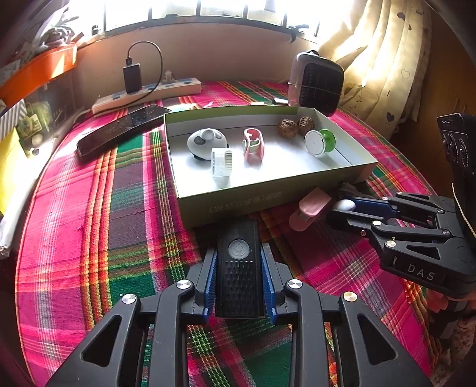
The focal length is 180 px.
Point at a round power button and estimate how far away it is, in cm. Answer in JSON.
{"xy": [239, 249], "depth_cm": 10.8}
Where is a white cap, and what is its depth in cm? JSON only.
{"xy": [221, 162], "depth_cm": 15.9}
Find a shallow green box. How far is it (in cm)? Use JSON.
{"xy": [267, 201], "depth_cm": 14.8}
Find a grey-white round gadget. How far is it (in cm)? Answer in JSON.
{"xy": [205, 141], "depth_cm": 18.5}
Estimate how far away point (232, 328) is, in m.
0.097
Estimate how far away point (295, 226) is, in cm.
14.2
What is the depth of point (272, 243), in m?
0.140
